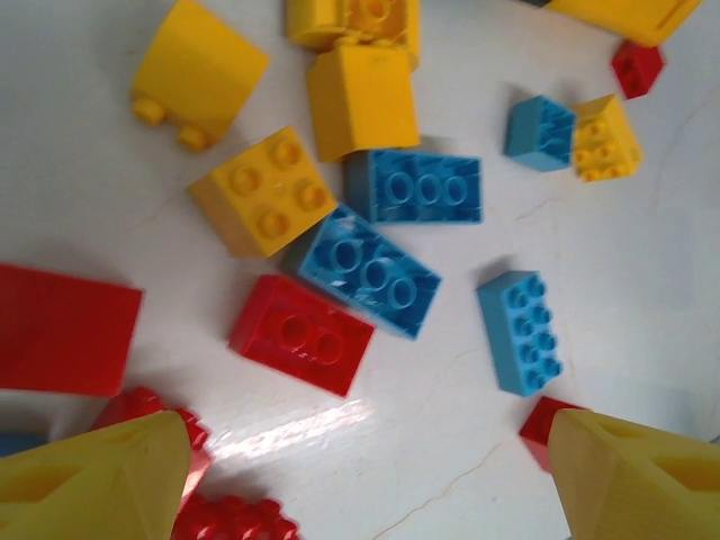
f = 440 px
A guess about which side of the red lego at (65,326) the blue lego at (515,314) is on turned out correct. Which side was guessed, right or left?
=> Right.
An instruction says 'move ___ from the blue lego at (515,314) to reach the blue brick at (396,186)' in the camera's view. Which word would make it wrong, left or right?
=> Right.
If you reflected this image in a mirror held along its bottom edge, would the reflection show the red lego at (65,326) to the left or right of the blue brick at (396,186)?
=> Left.
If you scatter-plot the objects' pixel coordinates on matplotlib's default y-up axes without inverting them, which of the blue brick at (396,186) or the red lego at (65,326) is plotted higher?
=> The red lego.
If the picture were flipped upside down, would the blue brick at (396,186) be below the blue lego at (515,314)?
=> Yes.
